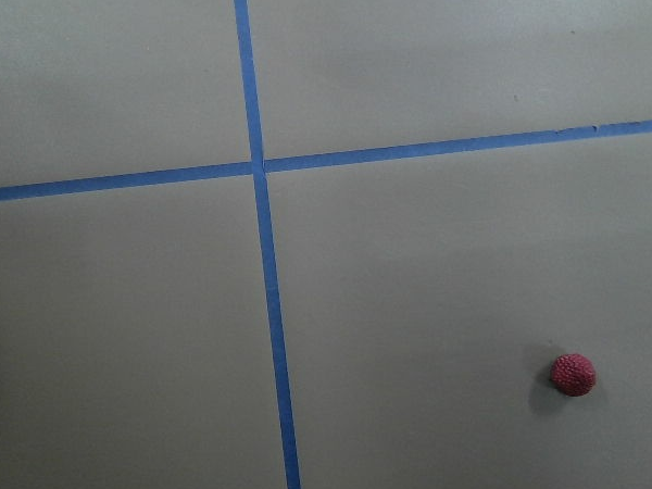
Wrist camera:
The distance of the surface at (82, 237) from the surface at (640, 161) is about 0.431 metres.
The distance of the surface at (567, 260) from the surface at (467, 247) is about 0.078 metres.
The distance of the surface at (428, 60) from the surface at (95, 301) is about 0.311 metres.
